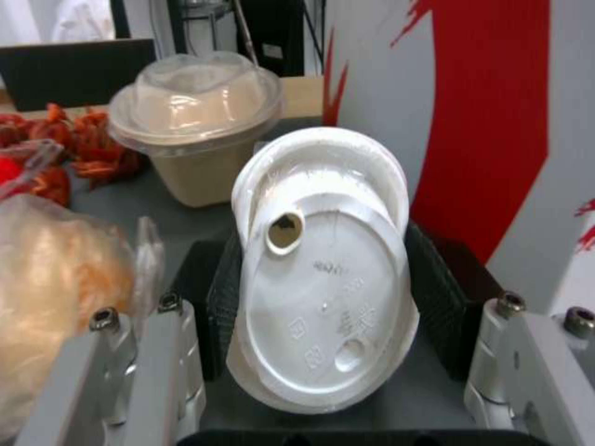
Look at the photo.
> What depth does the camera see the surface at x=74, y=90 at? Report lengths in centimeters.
Depth: 53.0 centimeters.
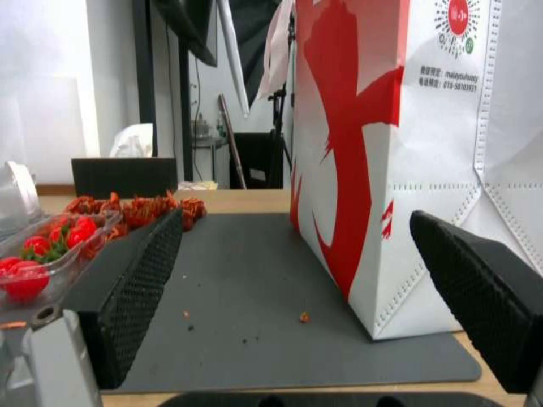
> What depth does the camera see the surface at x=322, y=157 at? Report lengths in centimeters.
Depth: 28.7 centimeters.
